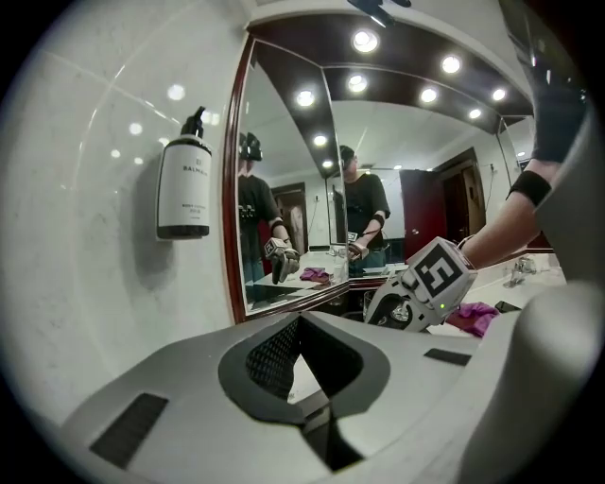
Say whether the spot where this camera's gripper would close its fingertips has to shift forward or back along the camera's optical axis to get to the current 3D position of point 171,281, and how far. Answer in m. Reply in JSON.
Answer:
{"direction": "forward", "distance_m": 0.043}

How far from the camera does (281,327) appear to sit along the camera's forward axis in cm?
8.5

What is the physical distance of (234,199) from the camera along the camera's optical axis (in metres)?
0.283

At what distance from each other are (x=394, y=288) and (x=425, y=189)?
2.263 metres

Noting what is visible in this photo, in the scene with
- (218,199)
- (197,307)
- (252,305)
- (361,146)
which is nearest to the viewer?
(197,307)

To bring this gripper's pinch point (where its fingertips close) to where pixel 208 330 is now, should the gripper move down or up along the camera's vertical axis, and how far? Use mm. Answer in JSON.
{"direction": "down", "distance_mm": 110}

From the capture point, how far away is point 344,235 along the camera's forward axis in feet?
1.591

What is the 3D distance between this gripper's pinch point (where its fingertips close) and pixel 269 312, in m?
0.263

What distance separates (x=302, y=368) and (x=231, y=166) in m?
0.444

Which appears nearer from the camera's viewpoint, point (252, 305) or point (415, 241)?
point (252, 305)

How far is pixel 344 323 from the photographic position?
8.5 cm

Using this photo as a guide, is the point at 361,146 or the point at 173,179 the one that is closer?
the point at 173,179

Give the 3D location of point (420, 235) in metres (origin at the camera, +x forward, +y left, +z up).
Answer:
(1.616, -1.681, 0.051)

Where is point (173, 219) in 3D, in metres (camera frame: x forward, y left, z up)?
(0.112, 0.122, 0.019)

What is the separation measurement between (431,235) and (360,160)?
1469mm

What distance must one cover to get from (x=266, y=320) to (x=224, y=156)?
0.319 metres

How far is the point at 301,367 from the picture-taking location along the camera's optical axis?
0.748 feet

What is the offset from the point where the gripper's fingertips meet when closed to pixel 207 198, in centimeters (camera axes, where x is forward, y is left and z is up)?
(3.7, 11.4, 10.2)

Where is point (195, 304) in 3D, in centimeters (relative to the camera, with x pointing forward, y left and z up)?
(18.8, 16.5, -10.5)

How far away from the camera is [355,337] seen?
0.066 metres

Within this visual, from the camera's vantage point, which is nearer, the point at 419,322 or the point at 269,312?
the point at 419,322

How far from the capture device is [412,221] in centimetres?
164.9

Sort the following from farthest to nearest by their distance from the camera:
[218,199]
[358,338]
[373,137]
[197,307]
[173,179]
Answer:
[373,137], [218,199], [197,307], [173,179], [358,338]

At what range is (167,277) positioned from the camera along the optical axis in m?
0.148

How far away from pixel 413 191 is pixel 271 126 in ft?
7.063

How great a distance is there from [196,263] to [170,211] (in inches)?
4.69

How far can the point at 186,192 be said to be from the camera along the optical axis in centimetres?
12.0
